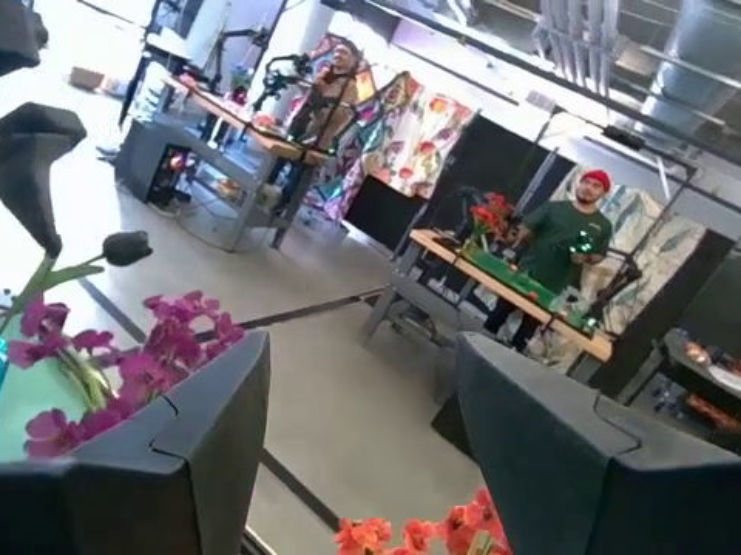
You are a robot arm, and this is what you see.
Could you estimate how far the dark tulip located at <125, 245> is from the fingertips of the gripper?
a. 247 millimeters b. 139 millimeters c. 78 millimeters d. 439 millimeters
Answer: d
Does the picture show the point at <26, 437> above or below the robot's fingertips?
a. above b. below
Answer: b
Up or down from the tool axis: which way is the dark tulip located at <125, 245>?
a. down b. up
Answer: a
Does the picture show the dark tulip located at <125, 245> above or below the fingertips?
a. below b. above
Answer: b
